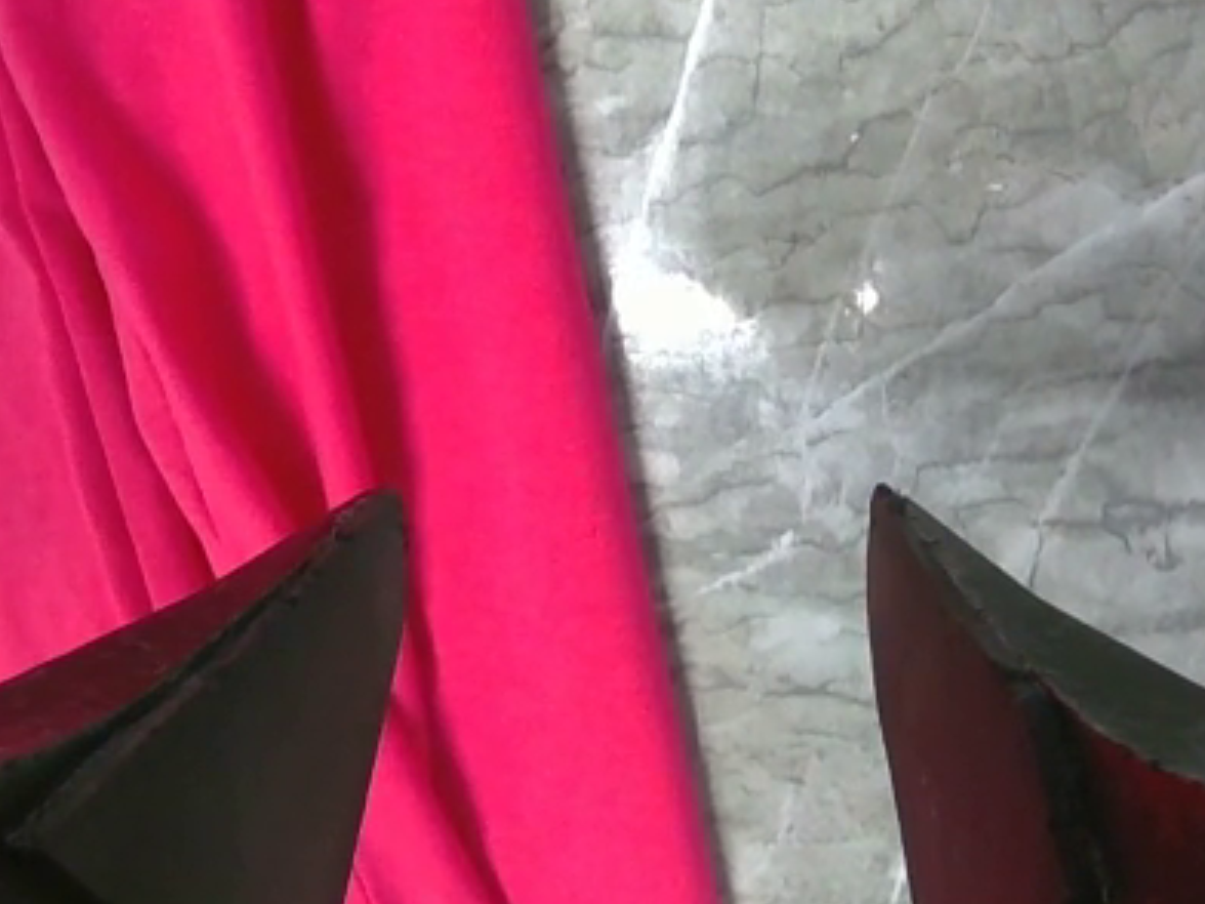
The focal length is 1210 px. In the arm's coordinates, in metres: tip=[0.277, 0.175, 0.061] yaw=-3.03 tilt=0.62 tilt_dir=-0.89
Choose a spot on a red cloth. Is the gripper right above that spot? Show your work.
Red cloth: at (106, 115)
Going straight down, the gripper lands at: (757, 382)
Offset right in the image ≈ -0.111 m
Offset up in the image ≈ 0.039 m
Image right, in the arm's axes = (cos(yaw), sin(yaw)) = (cos(-3.03), sin(-3.03)) = (-0.994, -0.111)
Image up, in the arm's axes = (-sin(yaw), cos(yaw)) = (0.111, -0.994)
Move = offset right × image right + offset up × image up = -0.111 × (-0.994, -0.111) + 0.039 × (0.111, -0.994) = (0.115, -0.026) m
New position = tip + move = (0.277, 0.175) + (0.115, -0.026) = (0.392, 0.149) m
Distance to move = √(0.115² + (-0.026)²) = 0.118 m
Lined up (within 0.02 m)? 0.118 ≥ 0.02, so no
